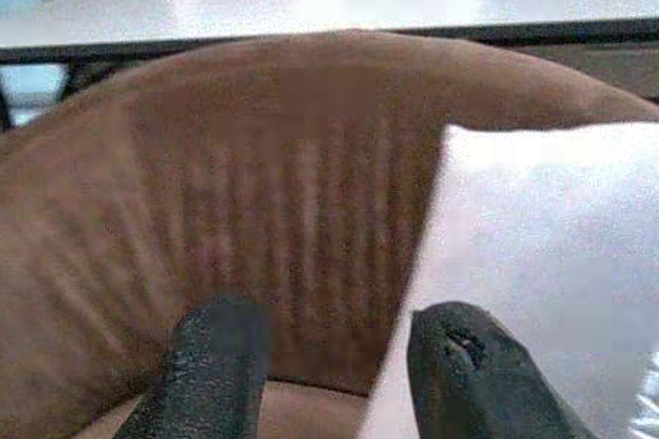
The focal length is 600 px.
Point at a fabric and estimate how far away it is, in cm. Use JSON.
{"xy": [262, 170], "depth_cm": 65.3}
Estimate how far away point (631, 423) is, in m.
0.337
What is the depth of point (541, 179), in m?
0.405
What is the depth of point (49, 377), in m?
0.673
